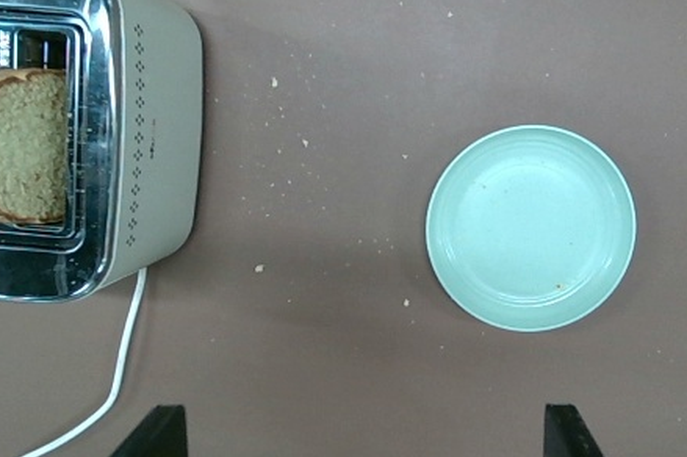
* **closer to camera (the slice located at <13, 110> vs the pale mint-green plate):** the slice
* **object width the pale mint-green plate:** 198 mm
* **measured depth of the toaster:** 408 mm
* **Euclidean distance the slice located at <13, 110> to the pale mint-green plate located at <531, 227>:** 436 mm
